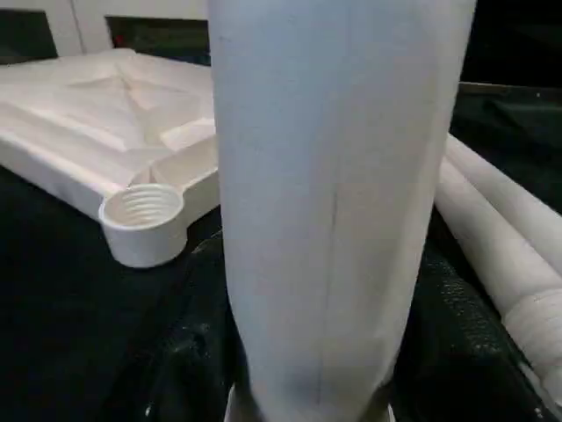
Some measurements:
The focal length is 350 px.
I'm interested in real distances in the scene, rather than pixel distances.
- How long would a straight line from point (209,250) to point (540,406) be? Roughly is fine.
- 6cm
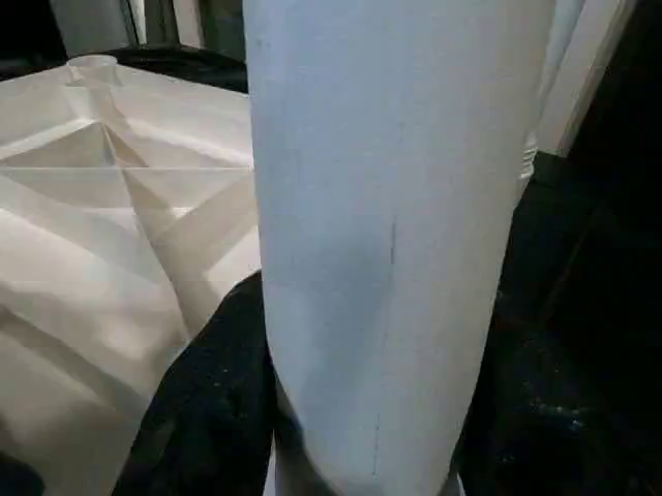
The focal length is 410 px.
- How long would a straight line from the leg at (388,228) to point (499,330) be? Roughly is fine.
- 3cm
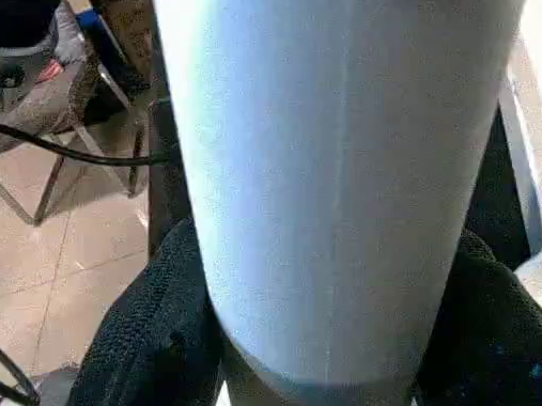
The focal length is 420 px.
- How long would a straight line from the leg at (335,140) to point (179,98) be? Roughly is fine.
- 2cm
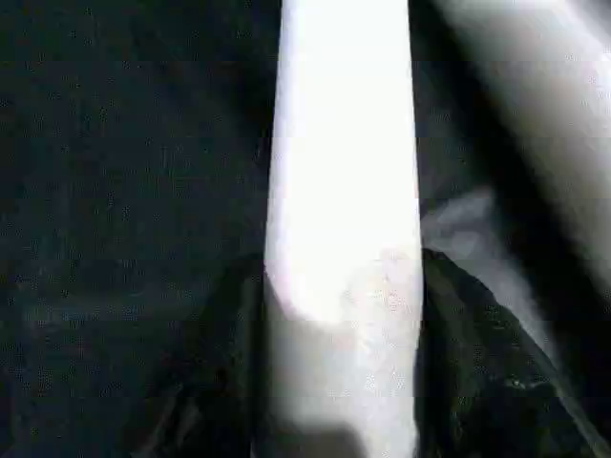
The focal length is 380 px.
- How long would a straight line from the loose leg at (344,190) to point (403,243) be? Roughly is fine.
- 2cm
